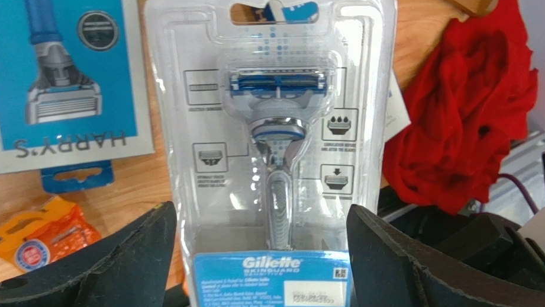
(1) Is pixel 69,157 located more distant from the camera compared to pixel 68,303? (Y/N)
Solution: Y
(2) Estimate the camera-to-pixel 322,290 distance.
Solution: approximately 185mm
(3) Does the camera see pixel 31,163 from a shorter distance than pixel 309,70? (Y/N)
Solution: N
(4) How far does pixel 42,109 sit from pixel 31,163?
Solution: approximately 39mm
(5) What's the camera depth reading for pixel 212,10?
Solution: approximately 127mm
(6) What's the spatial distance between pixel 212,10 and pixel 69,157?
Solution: approximately 200mm
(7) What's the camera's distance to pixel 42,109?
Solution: approximately 263mm
